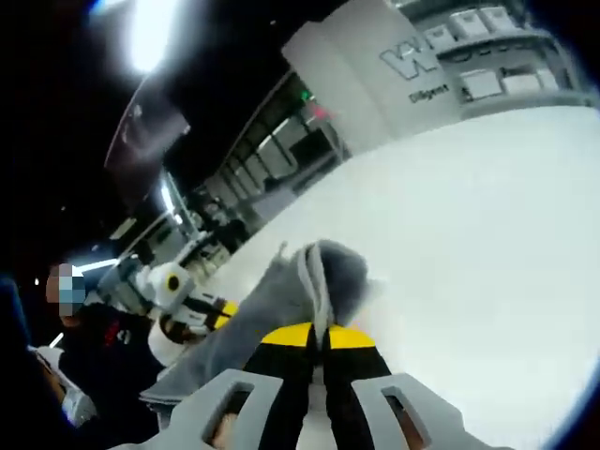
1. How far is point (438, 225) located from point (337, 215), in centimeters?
22.1 cm
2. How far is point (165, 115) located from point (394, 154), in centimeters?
72.6 cm
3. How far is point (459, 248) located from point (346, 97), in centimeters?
254.1 cm
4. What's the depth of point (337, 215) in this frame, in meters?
0.386 m
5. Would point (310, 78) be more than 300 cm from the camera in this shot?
no
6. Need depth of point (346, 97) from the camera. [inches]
79.5 in
